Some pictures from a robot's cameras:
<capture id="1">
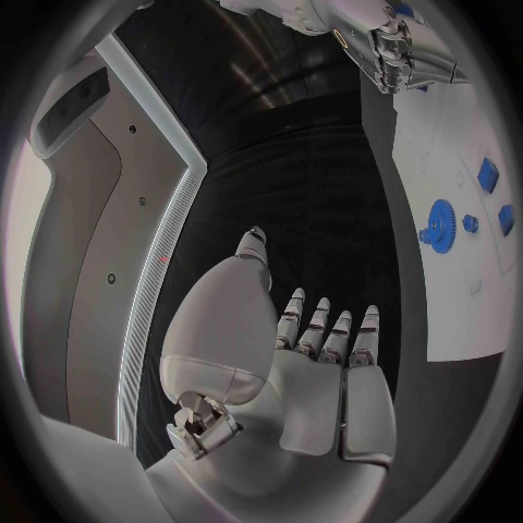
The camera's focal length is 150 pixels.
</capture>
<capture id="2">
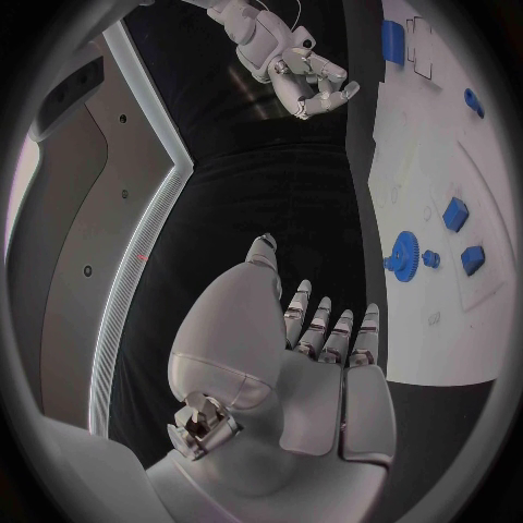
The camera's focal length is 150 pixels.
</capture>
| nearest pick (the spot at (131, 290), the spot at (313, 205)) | spot at (313, 205) |
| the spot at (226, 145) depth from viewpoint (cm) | 127.0 |
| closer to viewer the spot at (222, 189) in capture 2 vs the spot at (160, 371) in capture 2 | spot at (160, 371) in capture 2 |
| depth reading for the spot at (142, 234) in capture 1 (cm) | 111.0 |
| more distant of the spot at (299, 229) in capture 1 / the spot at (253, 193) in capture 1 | spot at (253, 193) in capture 1 |
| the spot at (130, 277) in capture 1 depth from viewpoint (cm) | 104.9 |
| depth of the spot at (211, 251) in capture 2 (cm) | 91.8 |
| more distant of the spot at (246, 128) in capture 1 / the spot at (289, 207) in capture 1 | spot at (246, 128) in capture 1 |
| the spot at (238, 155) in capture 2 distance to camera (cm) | 123.8 |
